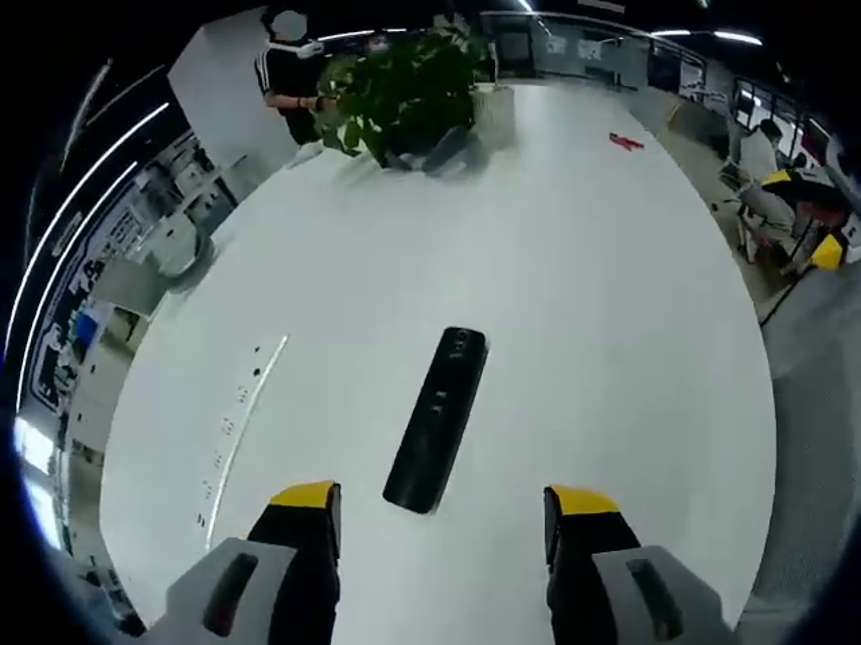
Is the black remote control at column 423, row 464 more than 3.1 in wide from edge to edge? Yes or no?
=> no
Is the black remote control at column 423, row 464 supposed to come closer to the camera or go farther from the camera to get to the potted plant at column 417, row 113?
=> farther
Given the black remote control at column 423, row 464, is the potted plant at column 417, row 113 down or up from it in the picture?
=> up
